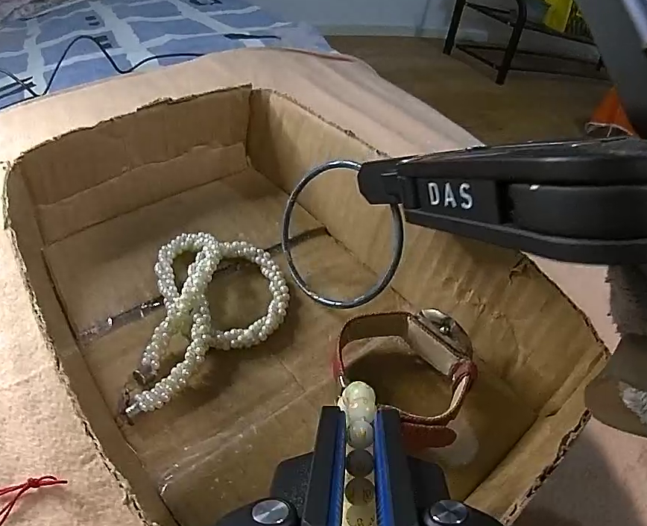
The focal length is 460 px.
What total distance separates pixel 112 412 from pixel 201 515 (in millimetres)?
58

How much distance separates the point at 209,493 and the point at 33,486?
0.076 metres

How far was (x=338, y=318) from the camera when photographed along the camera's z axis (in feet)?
0.741

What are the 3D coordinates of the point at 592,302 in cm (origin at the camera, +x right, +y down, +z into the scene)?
(17.8, 2.3, 26.7)

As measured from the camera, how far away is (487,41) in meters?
2.037

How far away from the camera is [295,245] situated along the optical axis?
26.2cm

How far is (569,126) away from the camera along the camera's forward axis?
4.641ft

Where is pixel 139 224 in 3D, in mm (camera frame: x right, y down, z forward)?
(-108, -24, 256)

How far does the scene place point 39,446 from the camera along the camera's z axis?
158 mm

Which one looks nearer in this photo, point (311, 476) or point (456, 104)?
point (311, 476)

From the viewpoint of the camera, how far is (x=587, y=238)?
68 millimetres

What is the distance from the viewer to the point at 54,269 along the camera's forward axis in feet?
0.727

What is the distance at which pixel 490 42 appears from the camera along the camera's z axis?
2035 mm

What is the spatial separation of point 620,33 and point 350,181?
18.8 cm

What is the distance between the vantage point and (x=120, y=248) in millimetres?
240

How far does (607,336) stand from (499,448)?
0.127m

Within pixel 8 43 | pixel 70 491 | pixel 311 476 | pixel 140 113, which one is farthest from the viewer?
pixel 8 43

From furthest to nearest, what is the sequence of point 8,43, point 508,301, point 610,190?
point 8,43 → point 508,301 → point 610,190

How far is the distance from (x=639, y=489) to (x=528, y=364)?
0.097 metres

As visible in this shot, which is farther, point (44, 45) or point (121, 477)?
point (44, 45)

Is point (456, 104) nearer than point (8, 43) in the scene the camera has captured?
No

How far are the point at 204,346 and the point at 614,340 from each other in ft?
0.789

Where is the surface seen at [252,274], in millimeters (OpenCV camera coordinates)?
(-37, 6, 239)
